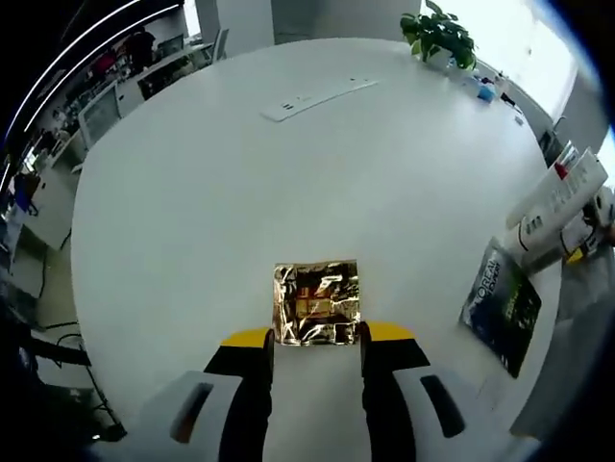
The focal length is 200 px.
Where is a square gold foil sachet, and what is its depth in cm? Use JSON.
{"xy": [317, 304], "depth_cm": 12.9}
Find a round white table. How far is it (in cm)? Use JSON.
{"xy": [240, 192], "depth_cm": 20.7}
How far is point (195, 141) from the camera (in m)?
0.257
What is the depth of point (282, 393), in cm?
12.0
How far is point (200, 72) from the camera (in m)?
0.474
